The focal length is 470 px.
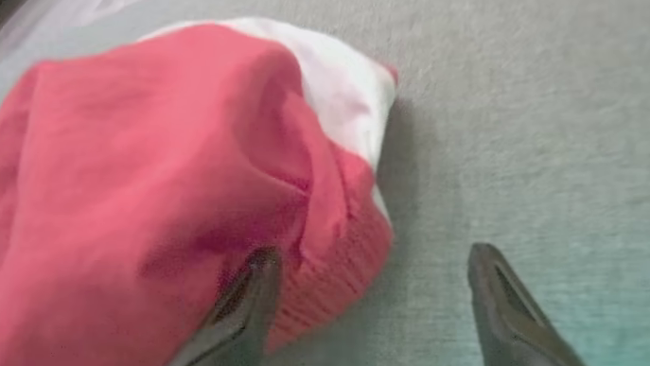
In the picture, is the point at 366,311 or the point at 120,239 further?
the point at 366,311

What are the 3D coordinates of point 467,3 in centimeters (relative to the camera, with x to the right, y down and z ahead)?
(5.8, -7.3, 19.1)

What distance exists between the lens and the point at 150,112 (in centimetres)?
11.3

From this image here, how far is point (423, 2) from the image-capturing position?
0.20 meters

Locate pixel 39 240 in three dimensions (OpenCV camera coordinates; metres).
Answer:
(-0.053, 0.011, 0.089)

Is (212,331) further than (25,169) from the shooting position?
No

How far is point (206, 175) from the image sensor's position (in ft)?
0.30

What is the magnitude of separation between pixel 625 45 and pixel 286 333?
13.6 centimetres

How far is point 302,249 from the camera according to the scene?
108mm

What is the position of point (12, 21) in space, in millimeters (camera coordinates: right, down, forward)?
(-1466, -757, 2354)

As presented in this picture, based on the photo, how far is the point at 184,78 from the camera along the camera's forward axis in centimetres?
12.2

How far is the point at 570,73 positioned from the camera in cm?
14.6

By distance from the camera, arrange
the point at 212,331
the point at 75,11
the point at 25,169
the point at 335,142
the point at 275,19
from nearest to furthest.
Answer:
the point at 212,331, the point at 25,169, the point at 335,142, the point at 275,19, the point at 75,11

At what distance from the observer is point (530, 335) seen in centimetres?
7.6

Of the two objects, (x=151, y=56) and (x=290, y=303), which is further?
(x=151, y=56)

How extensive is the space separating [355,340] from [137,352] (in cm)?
5.8

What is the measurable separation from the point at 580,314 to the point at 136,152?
0.351 ft

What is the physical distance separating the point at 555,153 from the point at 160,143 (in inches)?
4.14

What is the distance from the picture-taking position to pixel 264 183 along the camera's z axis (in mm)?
99

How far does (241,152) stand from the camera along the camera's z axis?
0.328ft

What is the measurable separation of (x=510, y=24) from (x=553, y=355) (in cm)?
13.6

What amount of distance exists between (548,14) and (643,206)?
0.284 feet

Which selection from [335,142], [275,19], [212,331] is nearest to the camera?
[212,331]
